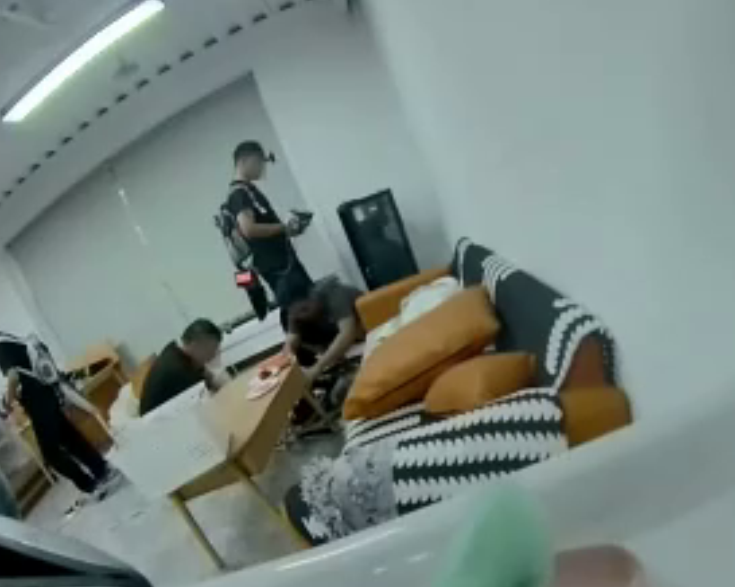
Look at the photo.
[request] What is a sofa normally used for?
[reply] Sitting or lounging on
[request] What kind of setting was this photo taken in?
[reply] It was taken indoors, in a white-walled room with furniture and people.
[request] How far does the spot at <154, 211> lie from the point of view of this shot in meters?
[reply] 4.04 metres
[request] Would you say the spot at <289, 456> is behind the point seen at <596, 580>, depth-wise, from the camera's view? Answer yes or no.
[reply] Yes
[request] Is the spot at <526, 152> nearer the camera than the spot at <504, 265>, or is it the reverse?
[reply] The spot at <526, 152>
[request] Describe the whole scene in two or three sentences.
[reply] The tilted view shows a white-walled room where several people in dark clothes are standing, sitting or bending over near a table. A sofa with orange-brown cushions and a black-and-white patterned cover is on the right, and a bright tube light hangs at the upper left. Blurry green and pinkish shapes are close to the camera at the bottom.
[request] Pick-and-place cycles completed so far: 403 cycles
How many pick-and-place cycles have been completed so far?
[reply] So far, 403 cycles have been completed.
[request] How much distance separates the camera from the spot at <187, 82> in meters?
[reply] 3.71 metres
